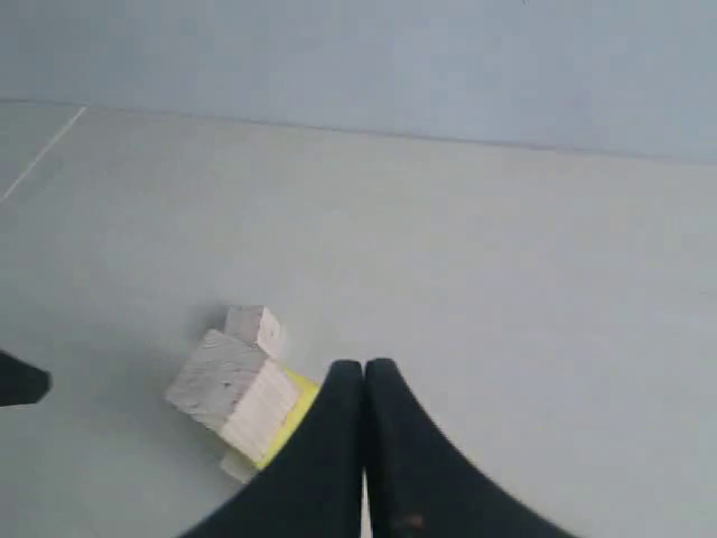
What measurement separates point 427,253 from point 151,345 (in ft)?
1.027

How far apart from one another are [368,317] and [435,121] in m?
0.247

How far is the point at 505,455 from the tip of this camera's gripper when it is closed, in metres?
0.352

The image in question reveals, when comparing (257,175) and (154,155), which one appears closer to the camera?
(257,175)

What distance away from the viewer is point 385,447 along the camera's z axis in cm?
8.3

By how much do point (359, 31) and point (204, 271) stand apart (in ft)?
1.035

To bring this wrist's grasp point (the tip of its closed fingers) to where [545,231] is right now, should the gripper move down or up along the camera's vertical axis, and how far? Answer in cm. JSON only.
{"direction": "up", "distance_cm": 4.9}

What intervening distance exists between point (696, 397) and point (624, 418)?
0.175 ft

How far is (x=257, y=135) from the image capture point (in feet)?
2.506

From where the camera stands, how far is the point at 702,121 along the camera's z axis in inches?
19.21

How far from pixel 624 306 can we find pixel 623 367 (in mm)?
54

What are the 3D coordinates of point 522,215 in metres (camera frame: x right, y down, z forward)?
(0.165, -0.031, 0.550)

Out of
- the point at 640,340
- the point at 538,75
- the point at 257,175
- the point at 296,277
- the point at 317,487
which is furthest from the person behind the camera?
the point at 257,175

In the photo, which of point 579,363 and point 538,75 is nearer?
point 579,363

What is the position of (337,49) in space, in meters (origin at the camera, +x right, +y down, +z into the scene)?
(-0.020, -0.216, 0.606)

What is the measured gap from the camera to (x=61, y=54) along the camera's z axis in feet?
2.852

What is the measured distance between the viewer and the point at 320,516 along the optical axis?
6.5 cm

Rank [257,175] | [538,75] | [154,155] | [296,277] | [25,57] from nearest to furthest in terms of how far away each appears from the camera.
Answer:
[538,75], [296,277], [257,175], [154,155], [25,57]

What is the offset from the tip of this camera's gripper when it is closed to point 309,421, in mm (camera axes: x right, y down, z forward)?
(-9, -5, -30)

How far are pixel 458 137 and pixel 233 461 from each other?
422 millimetres

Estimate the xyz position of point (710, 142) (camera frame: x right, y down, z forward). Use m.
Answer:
(0.320, -0.094, 0.503)

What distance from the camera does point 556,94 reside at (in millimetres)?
531

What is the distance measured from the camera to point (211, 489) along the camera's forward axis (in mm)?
486

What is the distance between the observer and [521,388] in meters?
0.453

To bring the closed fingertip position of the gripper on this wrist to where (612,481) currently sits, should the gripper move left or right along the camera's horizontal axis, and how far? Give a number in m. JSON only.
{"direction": "right", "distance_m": 0.181}

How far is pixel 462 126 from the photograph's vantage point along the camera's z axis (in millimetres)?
620

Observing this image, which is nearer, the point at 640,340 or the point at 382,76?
the point at 640,340
